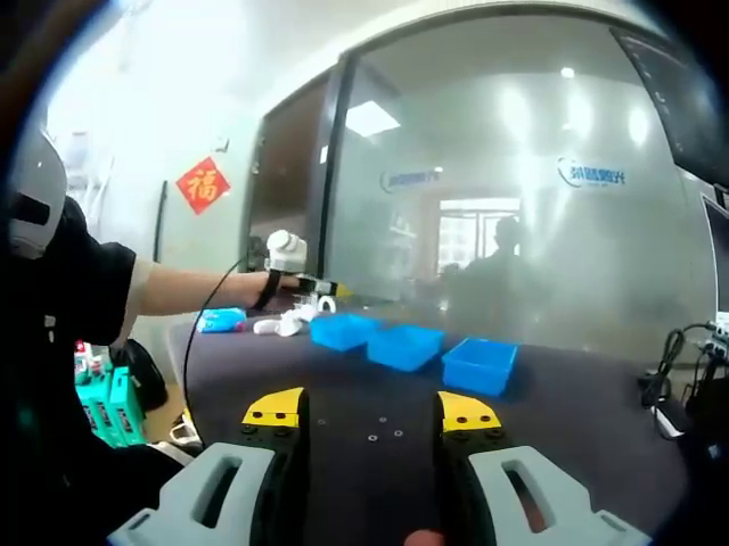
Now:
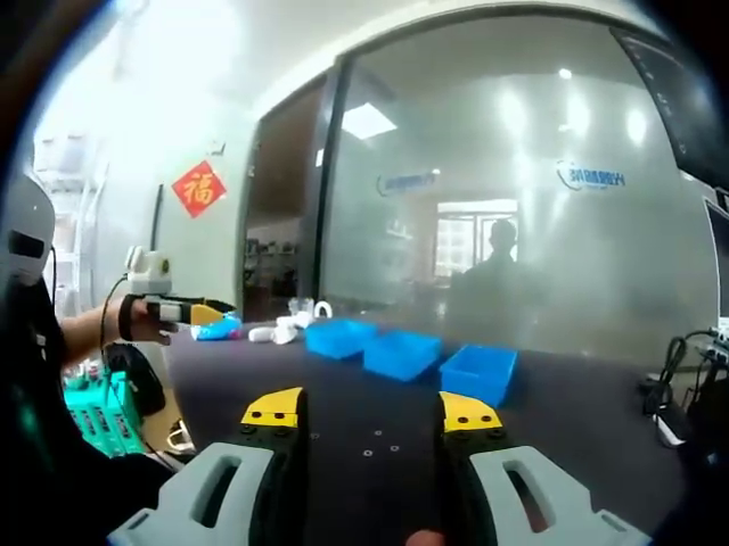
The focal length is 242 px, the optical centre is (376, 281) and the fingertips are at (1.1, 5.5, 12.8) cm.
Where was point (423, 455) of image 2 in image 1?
[424, 449]
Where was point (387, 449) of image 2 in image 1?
[391, 435]
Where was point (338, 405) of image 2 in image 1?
[343, 395]
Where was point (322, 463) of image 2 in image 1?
[327, 450]
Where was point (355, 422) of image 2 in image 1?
[358, 412]
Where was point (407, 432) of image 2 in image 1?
[409, 421]
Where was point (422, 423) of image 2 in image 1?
[424, 412]
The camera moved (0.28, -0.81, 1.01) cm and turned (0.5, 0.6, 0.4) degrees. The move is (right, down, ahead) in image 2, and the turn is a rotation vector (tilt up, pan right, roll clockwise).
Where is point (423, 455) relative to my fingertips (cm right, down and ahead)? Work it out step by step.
Same point in image 1: (424, 449)
Lens distortion: too large to triangulate
Estimated depth: about 22.2 cm
Right of the camera: about 5.4 cm
Down from the camera: about 20.1 cm
From the fingertips = (right, down, depth) - fingertips = (5.4, 20.1, 22.2) - (1.1, 5.5, 12.8) = (4.3, 14.6, 9.4) cm
Would closing now pinch that exact spot? no
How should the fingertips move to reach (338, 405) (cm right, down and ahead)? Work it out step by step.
Same point in image 1: (343, 395)
Lens distortion: small
Without the rotation = (343, 395) rotated by (-0.5, -0.6, -0.4) degrees = (341, 398)
Parallax in y = 398 - 405 = -7 px, too small to triangulate
Estimated depth: about 33.2 cm
Right of the camera: about -5.7 cm
Down from the camera: about 19.0 cm
From the fingertips = (right, down, depth) - fingertips = (-5.7, 19.0, 33.2) - (1.1, 5.5, 12.8) = (-6.8, 13.5, 20.4) cm
Would closing now pinch that exact spot? no
